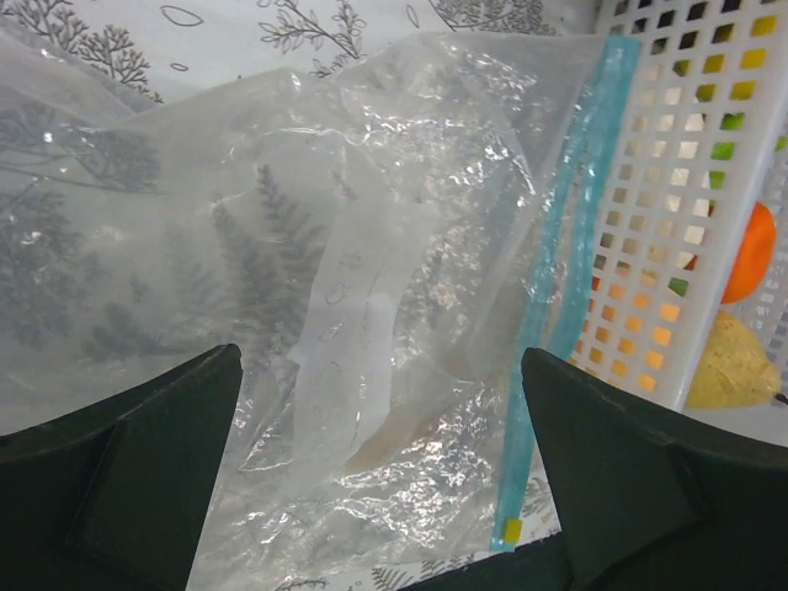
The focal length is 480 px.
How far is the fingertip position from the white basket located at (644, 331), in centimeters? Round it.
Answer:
16 centimeters
